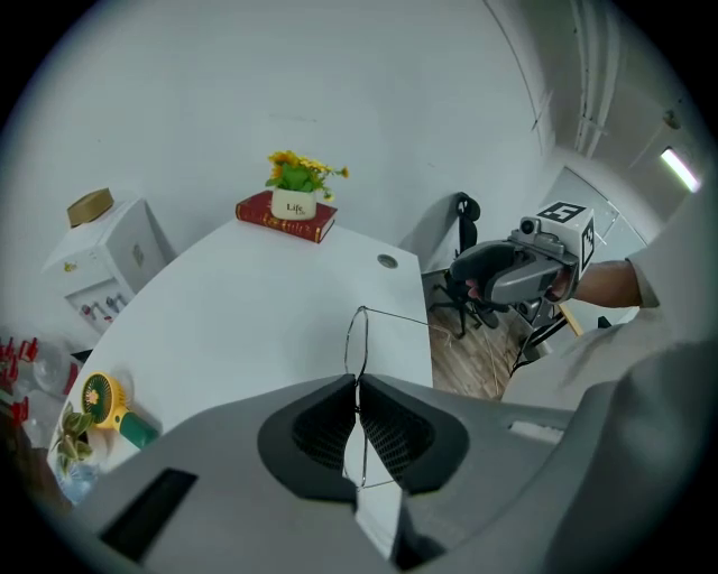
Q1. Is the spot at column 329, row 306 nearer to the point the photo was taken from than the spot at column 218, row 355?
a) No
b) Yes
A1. a

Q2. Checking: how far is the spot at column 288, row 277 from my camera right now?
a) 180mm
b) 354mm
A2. b

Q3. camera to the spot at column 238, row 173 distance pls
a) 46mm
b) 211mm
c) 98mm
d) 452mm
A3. d

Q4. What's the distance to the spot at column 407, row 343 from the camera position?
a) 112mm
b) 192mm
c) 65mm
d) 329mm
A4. d

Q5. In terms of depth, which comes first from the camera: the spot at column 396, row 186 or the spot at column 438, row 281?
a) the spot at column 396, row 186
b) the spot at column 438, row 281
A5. a

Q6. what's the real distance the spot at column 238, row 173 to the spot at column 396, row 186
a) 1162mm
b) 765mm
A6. b

